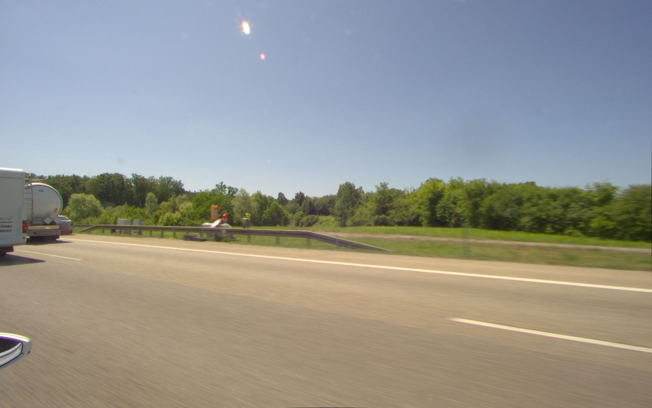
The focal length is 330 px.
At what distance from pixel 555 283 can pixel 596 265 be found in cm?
350

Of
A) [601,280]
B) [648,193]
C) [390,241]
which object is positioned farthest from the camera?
[648,193]

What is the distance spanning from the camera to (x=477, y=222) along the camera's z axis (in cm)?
2946

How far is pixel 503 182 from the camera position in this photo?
36.7 meters

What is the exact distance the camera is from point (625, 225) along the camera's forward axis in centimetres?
2087

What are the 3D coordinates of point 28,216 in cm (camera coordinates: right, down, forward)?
(-932, 20, 1042)

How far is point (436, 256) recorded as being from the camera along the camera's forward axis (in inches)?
469

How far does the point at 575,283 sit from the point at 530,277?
89 centimetres

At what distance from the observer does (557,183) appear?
1138 inches

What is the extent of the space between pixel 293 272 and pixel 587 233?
2452 cm

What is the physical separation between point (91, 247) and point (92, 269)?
681 cm

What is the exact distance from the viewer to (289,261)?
1064 cm

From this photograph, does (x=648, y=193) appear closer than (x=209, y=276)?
No

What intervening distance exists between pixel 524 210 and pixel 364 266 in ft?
74.6

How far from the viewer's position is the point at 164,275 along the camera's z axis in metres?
8.07

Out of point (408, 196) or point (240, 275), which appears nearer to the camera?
point (240, 275)

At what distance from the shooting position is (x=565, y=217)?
972 inches

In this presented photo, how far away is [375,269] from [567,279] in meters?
4.47

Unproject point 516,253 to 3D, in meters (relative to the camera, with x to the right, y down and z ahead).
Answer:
(7.51, 1.62, 13.18)

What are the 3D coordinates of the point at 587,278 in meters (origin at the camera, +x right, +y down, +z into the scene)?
(6.26, 1.56, 7.98)

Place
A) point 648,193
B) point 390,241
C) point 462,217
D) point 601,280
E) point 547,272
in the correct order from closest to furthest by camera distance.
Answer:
point 601,280 < point 547,272 < point 390,241 < point 648,193 < point 462,217

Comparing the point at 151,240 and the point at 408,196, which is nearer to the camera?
the point at 151,240

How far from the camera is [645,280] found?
7.76 metres
